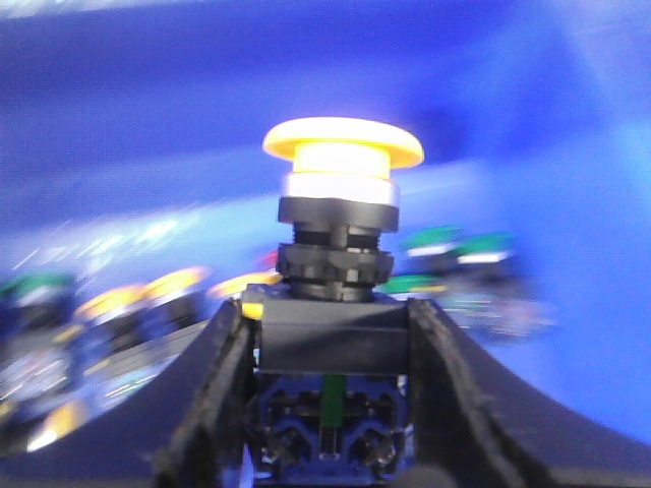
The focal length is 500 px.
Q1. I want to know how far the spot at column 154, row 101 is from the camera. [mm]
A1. 337 mm

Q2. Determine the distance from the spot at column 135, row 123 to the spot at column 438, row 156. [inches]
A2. 9.8 in

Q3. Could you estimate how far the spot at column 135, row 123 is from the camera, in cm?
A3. 35.2 cm

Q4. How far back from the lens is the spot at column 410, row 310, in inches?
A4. 4.5 in

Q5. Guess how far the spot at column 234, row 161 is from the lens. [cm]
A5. 41.4 cm

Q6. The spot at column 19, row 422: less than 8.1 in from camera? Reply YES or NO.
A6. NO

